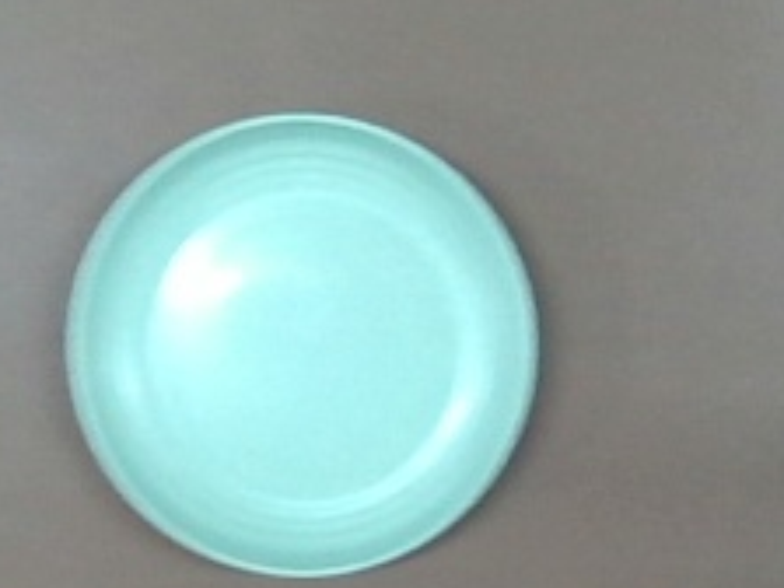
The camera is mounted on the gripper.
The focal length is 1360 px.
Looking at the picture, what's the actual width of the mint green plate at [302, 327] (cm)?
20.4 cm
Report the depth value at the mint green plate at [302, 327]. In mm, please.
607 mm
